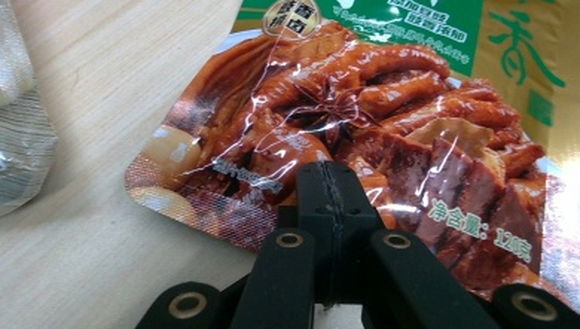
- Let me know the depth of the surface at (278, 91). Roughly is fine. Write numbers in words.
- thirteen centimetres
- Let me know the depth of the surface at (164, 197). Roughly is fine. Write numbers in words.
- twelve centimetres
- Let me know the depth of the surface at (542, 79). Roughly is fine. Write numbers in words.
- fifteen centimetres
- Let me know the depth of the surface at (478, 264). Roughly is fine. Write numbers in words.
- twelve centimetres
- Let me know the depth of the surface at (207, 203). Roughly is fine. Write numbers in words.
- twelve centimetres
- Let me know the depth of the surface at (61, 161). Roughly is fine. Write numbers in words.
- twelve centimetres
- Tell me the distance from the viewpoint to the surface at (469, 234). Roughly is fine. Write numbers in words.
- twelve centimetres
